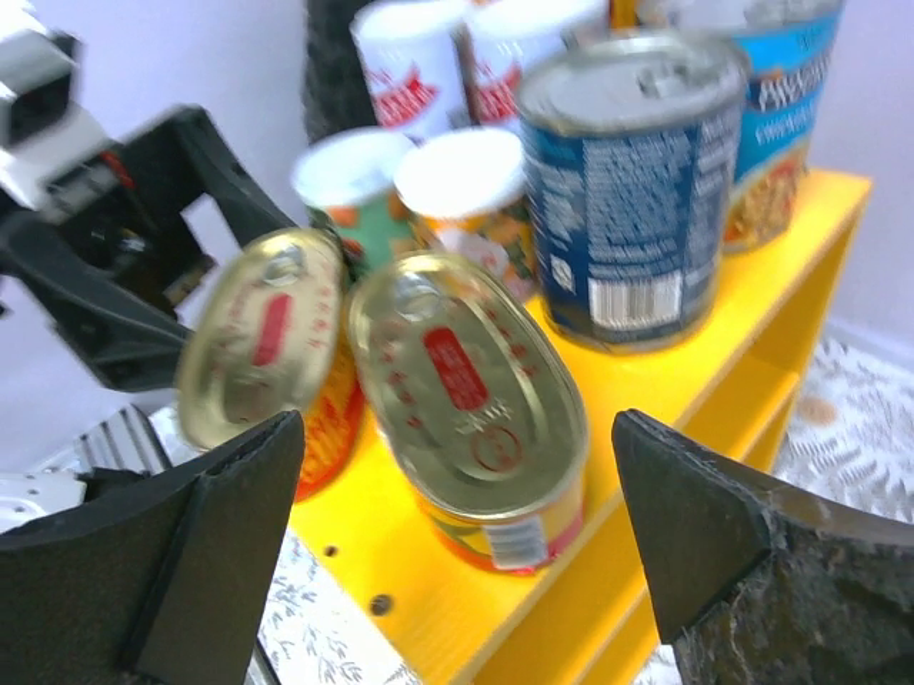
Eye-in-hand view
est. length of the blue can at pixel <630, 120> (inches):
5.2
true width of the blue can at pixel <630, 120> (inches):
3.0
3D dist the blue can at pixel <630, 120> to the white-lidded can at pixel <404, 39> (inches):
5.7
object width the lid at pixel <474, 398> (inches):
2.8
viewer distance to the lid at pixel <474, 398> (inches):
8.1
